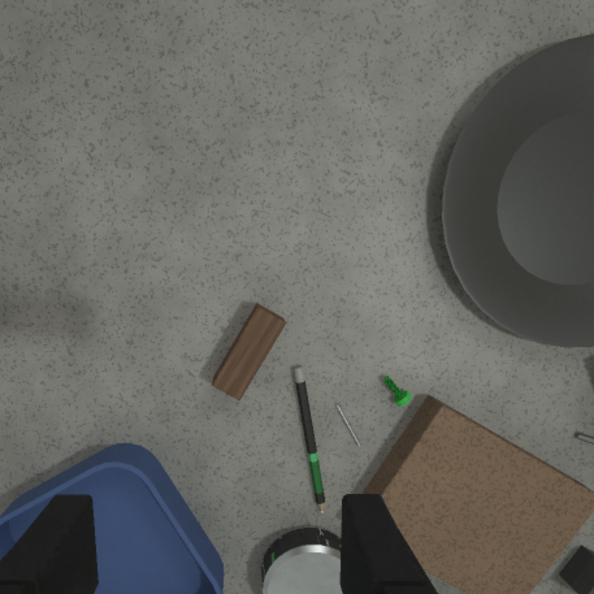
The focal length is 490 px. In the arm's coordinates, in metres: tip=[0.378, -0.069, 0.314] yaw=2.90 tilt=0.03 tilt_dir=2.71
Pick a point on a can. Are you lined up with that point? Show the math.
Can: pixel (304, 580)
Spot straight below the gripper: (233, 334)
Error right in the picture ~ 0.058 m
Error up in the picture ~ -0.205 m
Picture right, in the arm's axes = (cos(yaw), sin(yaw)) = (cos(2.90), sin(2.90)) = (-0.971, 0.239)
Picture up, in the arm's axes = (-sin(yaw), cos(yaw)) = (-0.239, -0.971)
Move = error right * picture right + error up * picture up = 0.058 * (-0.971, 0.239) + (-0.205) * (-0.239, -0.971) = (-0.007, 0.213) m
Goal = tip + move = (0.378, -0.069) + (-0.007, 0.213) = (0.371, 0.144) m
Length of the move = sqrt((-0.007)**2 + 0.213**2) = 0.213 m
Lined up (within 0.02 m)? 0.213 >= 0.02, so no
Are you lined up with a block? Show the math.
Block: pixel (248, 351)
Spot straight below the gripper: (233, 334)
Error right in the picture ~ 0.012 m
Error up in the picture ~ -0.008 m
Picture right, in the arm's axes = (cos(yaw), sin(yaw)) = (cos(2.90), sin(2.90)) = (-0.971, 0.239)
Picture up, in the arm's axes = (-sin(yaw), cos(yaw)) = (-0.239, -0.971)
Move = error right * picture right + error up * picture up = 0.012 * (-0.971, 0.239) + (-0.008) * (-0.239, -0.971) = (-0.010, 0.011) m
Goal = tip + move = (0.378, -0.069) + (-0.010, 0.011) = (0.368, -0.058) m
Length of the move = sqrt((-0.010)**2 + 0.011**2) = 0.015 m
Lined up (within 0.02 m)? 0.015 < 0.02, so yes
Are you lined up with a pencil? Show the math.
Pencil: pixel (309, 436)
Spot straight below the gripper: (233, 334)
Error right in the picture ~ 0.064 m
Error up in the picture ~ -0.087 m
Picture right, in the arm's axes = (cos(yaw), sin(yaw)) = (cos(2.90), sin(2.90)) = (-0.971, 0.239)
Picture up, in the arm's axes = (-sin(yaw), cos(yaw)) = (-0.239, -0.971)
Move = error right * picture right + error up * picture up = 0.064 * (-0.971, 0.239) + (-0.087) * (-0.239, -0.971) = (-0.041, 0.100) m
Goal = tip + move = (0.378, -0.069) + (-0.041, 0.100) = (0.337, 0.031) m
Length of the move = sqrt((-0.041)**2 + 0.100**2) = 0.108 m
Lined up (within 0.02 m)? 0.108 >= 0.02, so no
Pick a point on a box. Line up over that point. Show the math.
Box: pixel (478, 506)
Spot straight below the gripper: (233, 334)
Error right in the picture ~ 0.202 m
Error up in the picture ~ -0.141 m
Picture right, in the arm's axes = (cos(yaw), sin(yaw)) = (cos(2.90), sin(2.90)) = (-0.971, 0.239)
Picture up, in the arm's axes = (-sin(yaw), cos(yaw)) = (-0.239, -0.971)
Move = error right * picture right + error up * picture up = 0.202 * (-0.971, 0.239) + (-0.141) * (-0.239, -0.971) = (-0.162, 0.185) m
Goal = tip + move = (0.378, -0.069) + (-0.162, 0.185) = (0.216, 0.116) m
Length of the move = sqrt((-0.162)**2 + 0.185**2) = 0.246 m
Lined up before the move (within 0.02 m)? 0.246 >= 0.02, so no
